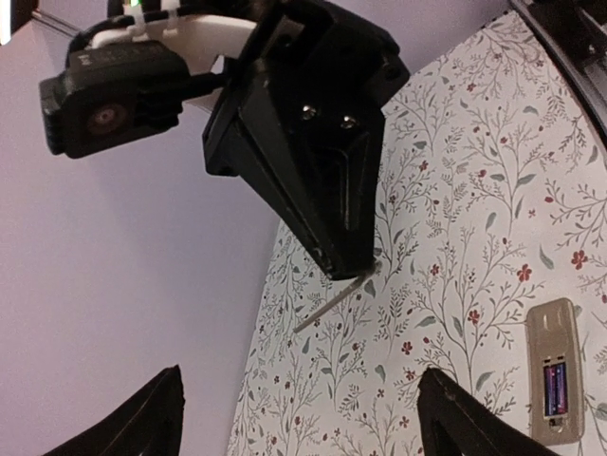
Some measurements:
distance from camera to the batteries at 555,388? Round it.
In camera coordinates, the batteries at 555,388 has a depth of 0.19 meters.

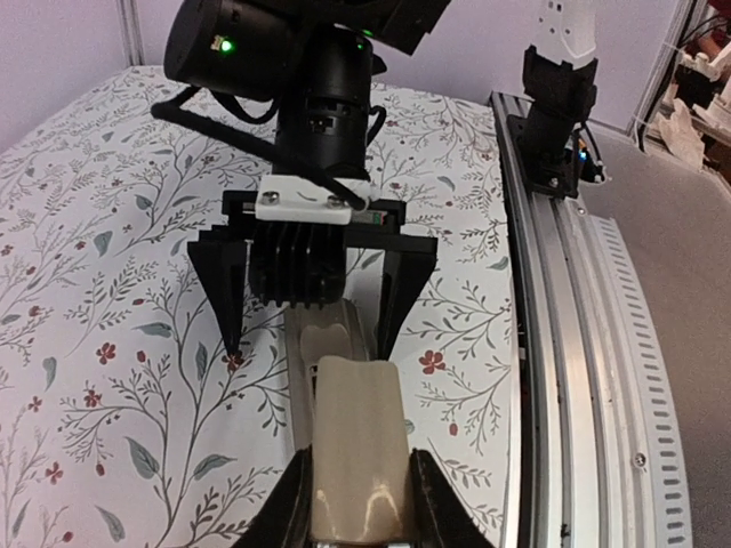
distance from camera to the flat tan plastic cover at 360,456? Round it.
In camera coordinates, the flat tan plastic cover at 360,456 has a depth of 0.09 meters.

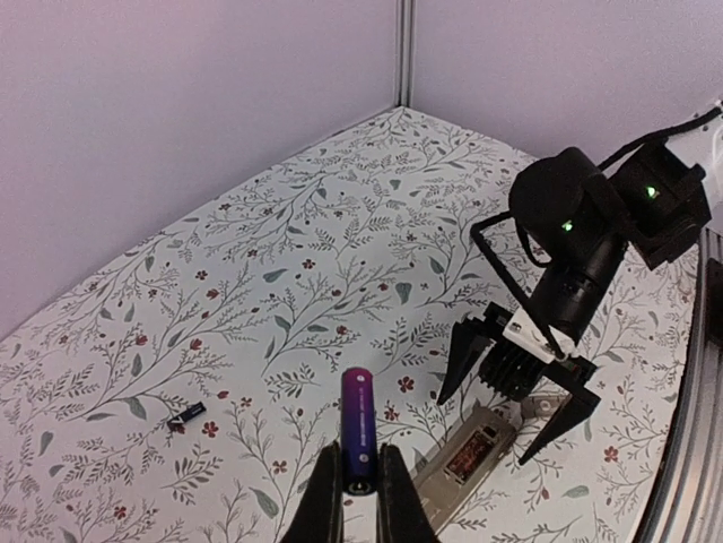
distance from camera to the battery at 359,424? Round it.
In camera coordinates, the battery at 359,424 has a depth of 0.10 meters.

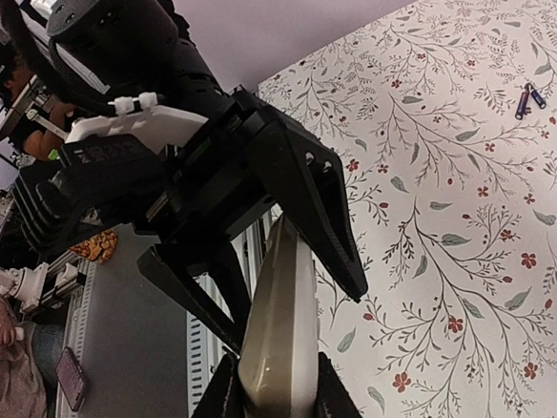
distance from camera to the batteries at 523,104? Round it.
In camera coordinates, the batteries at 523,104 has a depth of 0.31 meters.

